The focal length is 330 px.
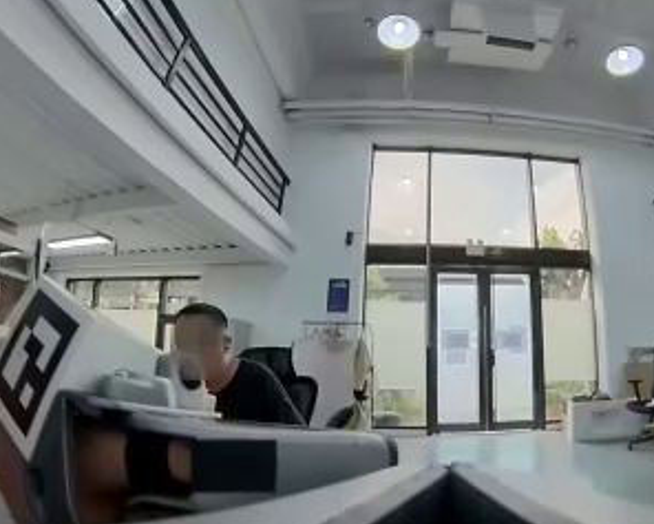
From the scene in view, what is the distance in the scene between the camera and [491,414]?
12.077 ft

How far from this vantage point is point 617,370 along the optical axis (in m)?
3.08

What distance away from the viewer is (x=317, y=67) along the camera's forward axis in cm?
518.5

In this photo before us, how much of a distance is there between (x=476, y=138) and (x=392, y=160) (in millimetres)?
1323

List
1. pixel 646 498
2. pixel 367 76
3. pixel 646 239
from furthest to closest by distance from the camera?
pixel 367 76 > pixel 646 239 > pixel 646 498

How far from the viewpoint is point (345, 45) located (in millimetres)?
4713

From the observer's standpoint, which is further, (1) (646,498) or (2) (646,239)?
(2) (646,239)

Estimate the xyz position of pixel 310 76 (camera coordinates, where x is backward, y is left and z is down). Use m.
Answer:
(-5.232, 0.400, -2.920)

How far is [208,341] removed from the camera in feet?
3.49

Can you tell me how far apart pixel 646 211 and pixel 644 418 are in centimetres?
320.6

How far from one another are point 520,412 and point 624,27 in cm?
574.6

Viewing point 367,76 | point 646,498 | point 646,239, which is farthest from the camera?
point 367,76

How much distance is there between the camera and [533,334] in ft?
12.40

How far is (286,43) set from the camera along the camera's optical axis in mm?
4364

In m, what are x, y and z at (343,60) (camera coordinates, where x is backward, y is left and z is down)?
(-4.975, -0.087, -3.101)

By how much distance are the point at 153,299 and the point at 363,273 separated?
336.9cm

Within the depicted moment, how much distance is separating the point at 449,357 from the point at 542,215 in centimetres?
251.3

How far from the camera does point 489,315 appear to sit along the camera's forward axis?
403.6cm

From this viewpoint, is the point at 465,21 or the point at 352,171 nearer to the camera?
the point at 465,21

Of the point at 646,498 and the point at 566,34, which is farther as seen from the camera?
the point at 566,34

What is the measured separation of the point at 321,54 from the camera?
4924mm

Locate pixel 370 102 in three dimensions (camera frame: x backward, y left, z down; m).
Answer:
(-4.581, -0.497, -2.242)

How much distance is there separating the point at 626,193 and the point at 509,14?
10.343 feet
